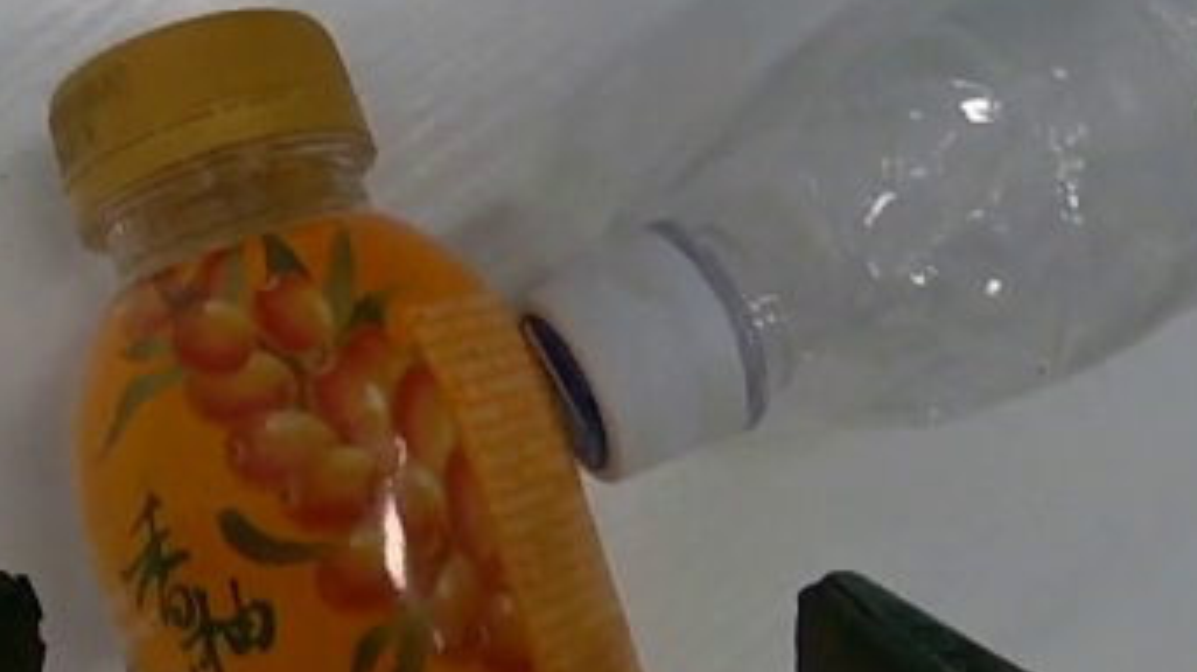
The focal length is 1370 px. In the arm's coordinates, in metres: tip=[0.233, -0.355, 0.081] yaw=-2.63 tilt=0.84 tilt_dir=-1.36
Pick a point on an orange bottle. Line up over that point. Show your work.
Orange bottle: pixel (341, 533)
Spot straight below the gripper: (418, 599)
Gap right in the picture ~ -0.008 m
Gap up in the picture ~ 0.008 m
Picture right, in the arm's axes = (cos(yaw), sin(yaw)) = (cos(-2.63), sin(-2.63)) = (-0.872, -0.490)
Picture up, in the arm's axes = (-sin(yaw), cos(yaw)) = (0.490, -0.872)
Move = gap right * picture right + gap up * picture up = -0.008 * (-0.872, -0.490) + 0.008 * (0.490, -0.872) = (0.011, -0.003) m
Goal = tip + move = (0.233, -0.355) + (0.011, -0.003) = (0.244, -0.358) m
Distance to move = sqrt(0.011**2 + (-0.003)**2) = 0.011 m
Lined up before the move (within 0.02 m)? 0.011 < 0.02, so yes
